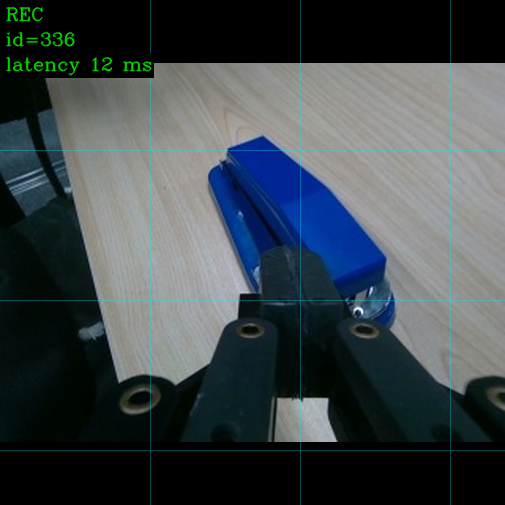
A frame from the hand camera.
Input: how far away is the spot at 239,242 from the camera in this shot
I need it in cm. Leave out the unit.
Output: 18.0
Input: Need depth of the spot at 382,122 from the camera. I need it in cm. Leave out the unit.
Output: 24.0
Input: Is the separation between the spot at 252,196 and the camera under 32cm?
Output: Yes
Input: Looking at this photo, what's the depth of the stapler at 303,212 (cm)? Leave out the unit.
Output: 13.0
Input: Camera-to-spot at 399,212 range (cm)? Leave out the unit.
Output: 19.3
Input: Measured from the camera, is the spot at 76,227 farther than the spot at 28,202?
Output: No
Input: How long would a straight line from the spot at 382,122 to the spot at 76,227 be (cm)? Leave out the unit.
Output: 28.4
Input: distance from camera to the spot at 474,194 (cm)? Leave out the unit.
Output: 19.4
